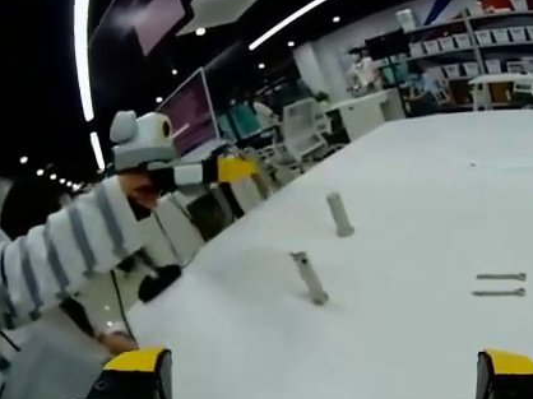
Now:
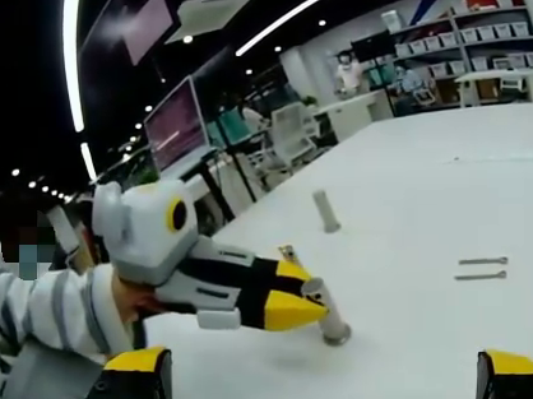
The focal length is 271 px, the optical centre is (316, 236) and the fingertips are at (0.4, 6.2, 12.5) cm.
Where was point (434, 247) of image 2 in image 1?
[450, 259]
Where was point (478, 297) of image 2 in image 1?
[496, 313]
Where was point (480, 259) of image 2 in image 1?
[498, 274]
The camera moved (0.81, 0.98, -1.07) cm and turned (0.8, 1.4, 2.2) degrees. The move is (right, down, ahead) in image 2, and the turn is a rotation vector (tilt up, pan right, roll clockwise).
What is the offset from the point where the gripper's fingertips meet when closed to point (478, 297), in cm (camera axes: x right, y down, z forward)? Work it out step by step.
In image 1: (496, 313)
Lens distortion: too large to triangulate
Estimated depth ≈ 20.5 cm
Right of the camera ≈ 14.4 cm
Down from the camera ≈ 5.4 cm
Offset = (right, down, depth) − fingertips = (14.4, 5.4, 20.5) − (0.4, 6.2, 12.5) = (14.0, -0.8, 8.0) cm
Is that point where the fingertips would close? no
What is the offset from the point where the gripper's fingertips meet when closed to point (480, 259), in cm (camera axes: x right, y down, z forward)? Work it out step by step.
In image 1: (498, 274)
Lens distortion: too large to triangulate
Estimated depth ≈ 23.9 cm
Right of the camera ≈ 16.6 cm
Down from the camera ≈ 2.4 cm
Offset = (right, down, depth) − fingertips = (16.6, 2.4, 23.9) − (0.4, 6.2, 12.5) = (16.2, -3.8, 11.4) cm
Is that point where the fingertips would close? no
